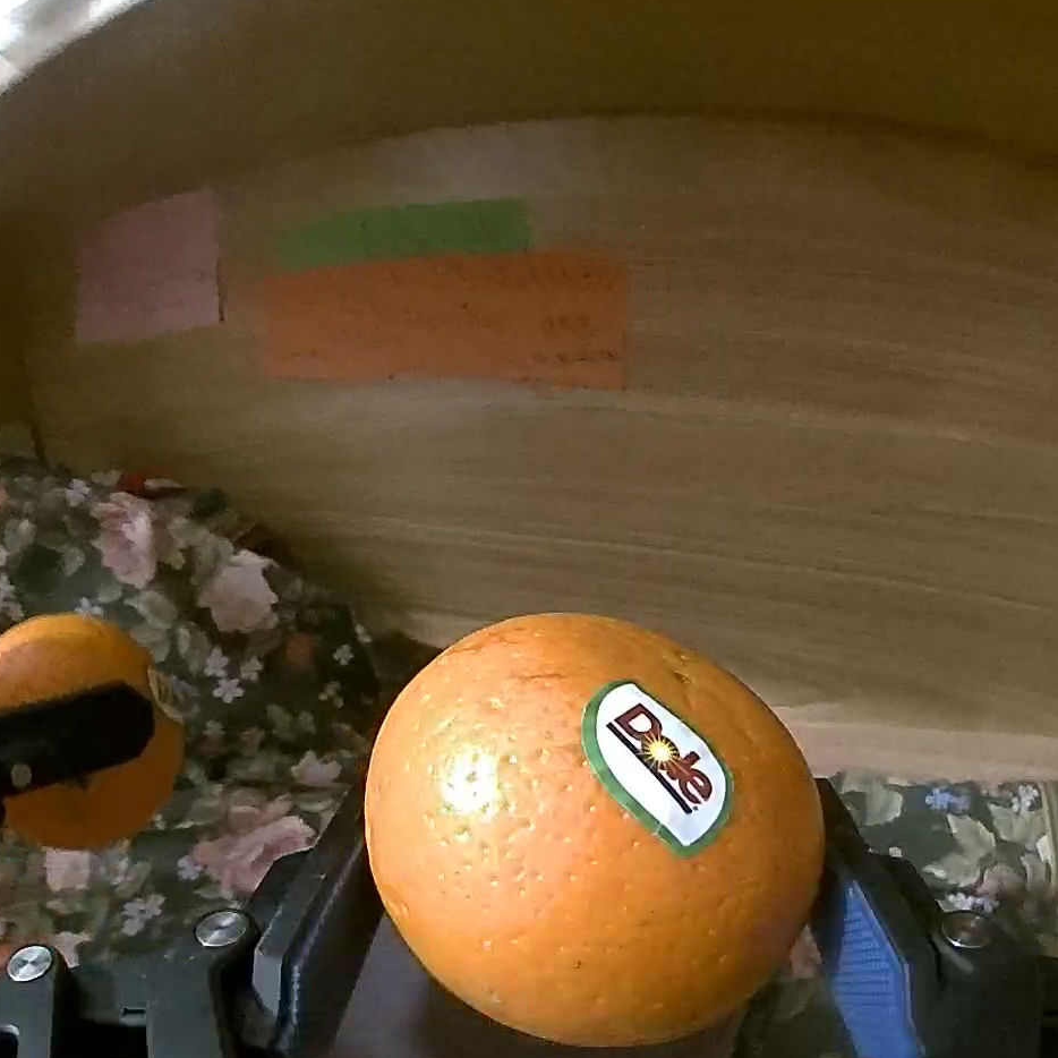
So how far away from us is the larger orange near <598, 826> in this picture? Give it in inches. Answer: Approximately 2.9 inches.
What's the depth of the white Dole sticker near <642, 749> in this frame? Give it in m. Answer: Approximately 0.080 metres.
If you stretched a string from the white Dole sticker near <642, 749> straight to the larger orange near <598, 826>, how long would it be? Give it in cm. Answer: Approximately 1.1 centimetres.
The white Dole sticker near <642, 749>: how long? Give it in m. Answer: Approximately 0.021 metres.
